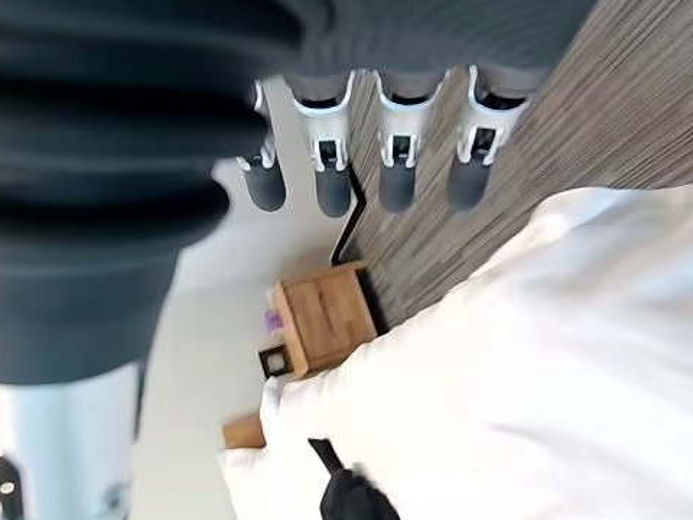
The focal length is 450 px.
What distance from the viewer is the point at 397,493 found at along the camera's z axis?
0.43 meters

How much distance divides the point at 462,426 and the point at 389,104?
0.27 m

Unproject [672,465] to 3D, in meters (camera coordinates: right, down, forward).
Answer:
(0.179, 0.114, 0.253)

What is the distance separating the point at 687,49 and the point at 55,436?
34.89 inches

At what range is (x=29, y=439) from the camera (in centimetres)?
6.2

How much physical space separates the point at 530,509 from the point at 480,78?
0.27 metres

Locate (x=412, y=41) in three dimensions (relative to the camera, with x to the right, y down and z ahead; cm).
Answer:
(1.0, -3.5, 7.5)

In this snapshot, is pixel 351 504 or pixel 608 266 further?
pixel 351 504

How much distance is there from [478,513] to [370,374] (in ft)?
0.65

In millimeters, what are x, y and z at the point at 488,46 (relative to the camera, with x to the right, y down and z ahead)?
(24, -36, 80)

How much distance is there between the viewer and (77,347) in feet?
0.20

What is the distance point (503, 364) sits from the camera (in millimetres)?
314

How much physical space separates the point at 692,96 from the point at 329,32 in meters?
0.83

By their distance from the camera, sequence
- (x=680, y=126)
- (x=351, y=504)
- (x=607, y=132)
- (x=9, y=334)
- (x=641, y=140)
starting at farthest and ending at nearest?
(x=607, y=132) > (x=641, y=140) > (x=680, y=126) > (x=351, y=504) > (x=9, y=334)

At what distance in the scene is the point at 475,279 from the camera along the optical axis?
1.175ft

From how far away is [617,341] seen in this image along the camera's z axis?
0.29 metres

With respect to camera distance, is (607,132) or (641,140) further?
(607,132)

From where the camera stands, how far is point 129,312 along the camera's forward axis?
0.208ft

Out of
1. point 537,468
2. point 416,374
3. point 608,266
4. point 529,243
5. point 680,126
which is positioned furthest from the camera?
point 680,126

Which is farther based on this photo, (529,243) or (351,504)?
(351,504)

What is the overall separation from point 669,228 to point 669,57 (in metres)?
0.53

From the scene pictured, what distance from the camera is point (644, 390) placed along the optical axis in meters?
0.27

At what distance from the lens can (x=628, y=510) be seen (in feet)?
0.83
